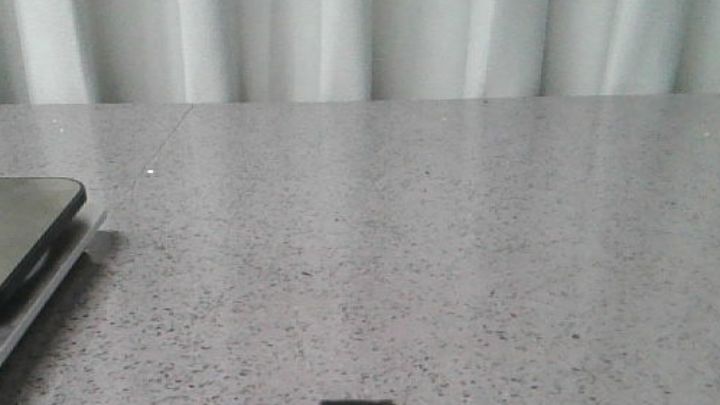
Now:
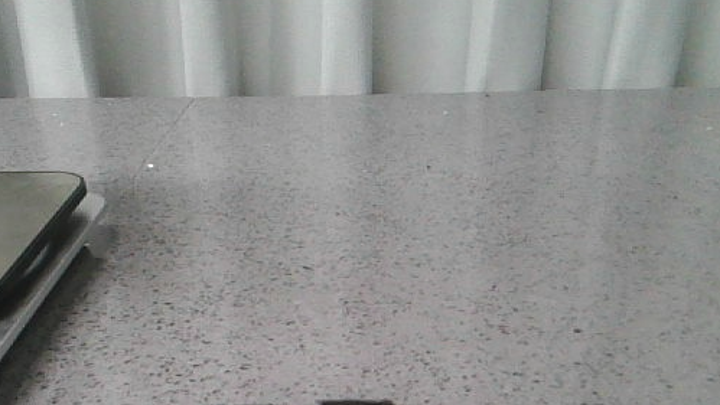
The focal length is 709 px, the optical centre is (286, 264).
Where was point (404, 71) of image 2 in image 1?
[403, 77]
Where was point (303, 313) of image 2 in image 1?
[302, 319]
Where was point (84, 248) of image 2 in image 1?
[84, 254]
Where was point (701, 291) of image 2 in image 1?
[699, 297]
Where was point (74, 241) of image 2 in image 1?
[74, 247]
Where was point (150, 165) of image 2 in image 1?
[150, 170]
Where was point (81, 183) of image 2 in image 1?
[81, 189]
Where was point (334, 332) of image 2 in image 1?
[333, 337]
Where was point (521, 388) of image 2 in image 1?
[519, 394]
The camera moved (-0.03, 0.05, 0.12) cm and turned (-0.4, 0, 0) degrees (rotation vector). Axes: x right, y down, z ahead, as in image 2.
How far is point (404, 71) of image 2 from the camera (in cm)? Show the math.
Match in image 1: (403, 77)
Lens distortion: small
Corrected for the turn = (403, 77) rotated by (0.4, 0, 0) degrees = (403, 72)
Parallax in x = 403 − 404 = -1 px, too small to triangulate
Estimated depth ≈ 69.6 cm
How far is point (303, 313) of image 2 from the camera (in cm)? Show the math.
Match in image 1: (302, 319)
Lens distortion: small
Corrected for the turn = (302, 319) rotated by (0.4, 0, 0) degrees = (302, 314)
Parallax in x = 302 − 303 = -1 px, too small to triangulate
Estimated depth ≈ 31.6 cm
